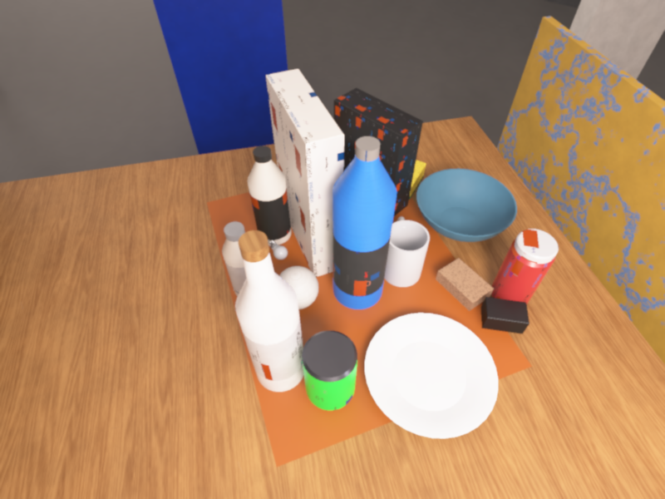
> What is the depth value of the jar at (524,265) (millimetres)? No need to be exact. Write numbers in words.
six hundred fifty millimetres
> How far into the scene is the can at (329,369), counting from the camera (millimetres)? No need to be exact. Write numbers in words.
five hundred fifty-three millimetres
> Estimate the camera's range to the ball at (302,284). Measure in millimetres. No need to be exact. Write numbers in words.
six hundred ninety-two millimetres
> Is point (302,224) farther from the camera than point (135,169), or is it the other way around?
point (135,169)
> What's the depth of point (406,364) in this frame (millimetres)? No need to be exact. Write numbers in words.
six hundred seventy millimetres
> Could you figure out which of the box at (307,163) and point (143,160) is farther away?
point (143,160)
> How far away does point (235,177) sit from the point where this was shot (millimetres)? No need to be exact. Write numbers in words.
nine hundred sixty-three millimetres
